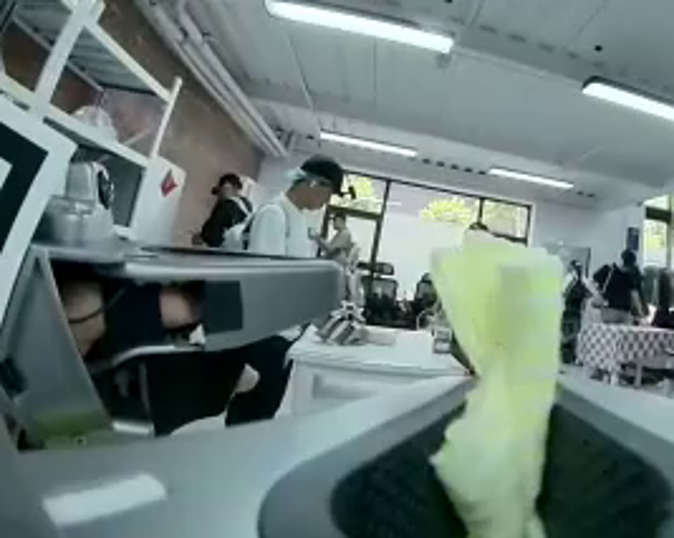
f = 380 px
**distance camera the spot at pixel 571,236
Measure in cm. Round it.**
I'd say 420 centimeters.

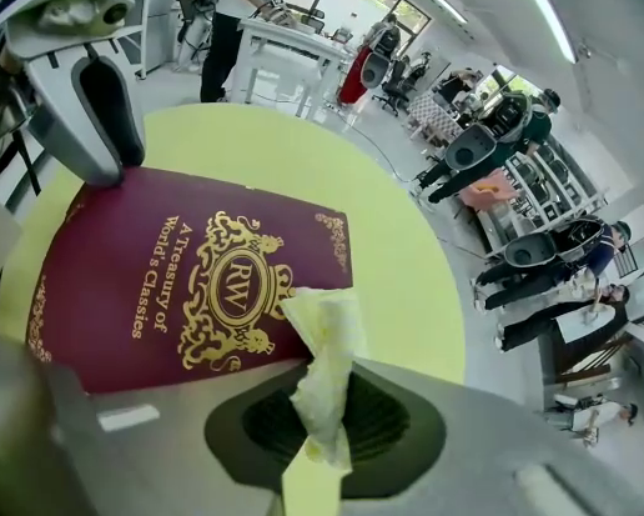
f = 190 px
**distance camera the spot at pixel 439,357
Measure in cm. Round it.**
I'd say 21 centimeters.

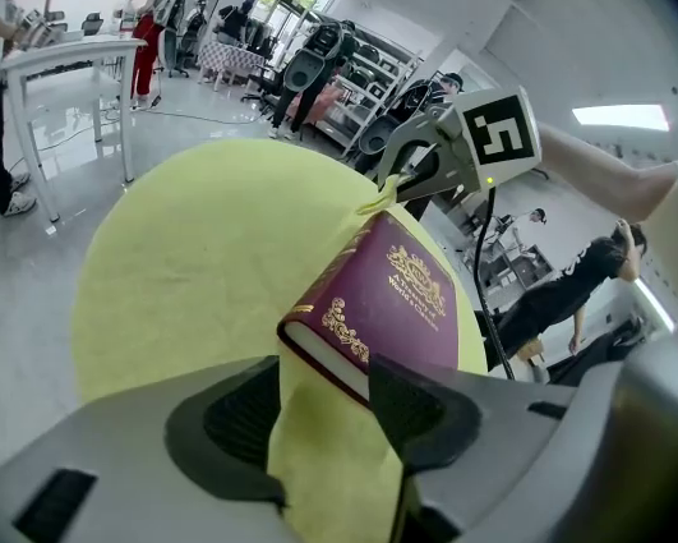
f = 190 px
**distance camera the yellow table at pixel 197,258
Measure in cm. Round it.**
I'd say 12 centimeters.

